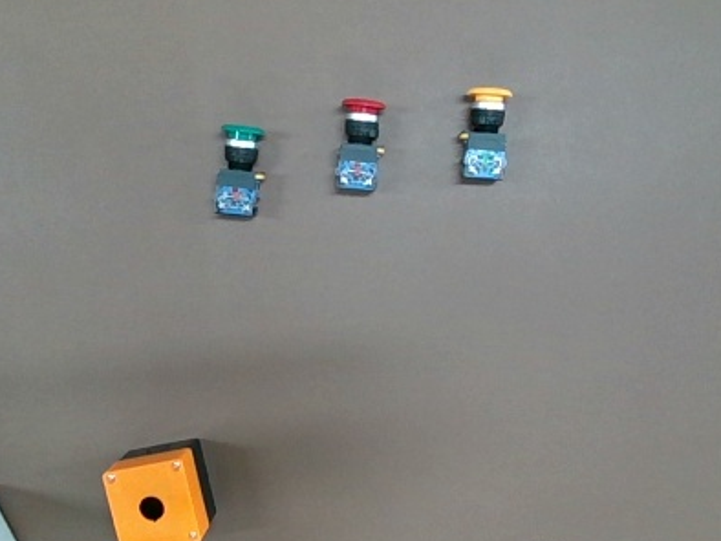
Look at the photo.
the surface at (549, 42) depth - 63.1 cm
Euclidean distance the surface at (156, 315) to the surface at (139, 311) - 1.6 cm
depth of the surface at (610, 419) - 65.2 cm
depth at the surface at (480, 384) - 65.2 cm
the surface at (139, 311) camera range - 65.6 cm
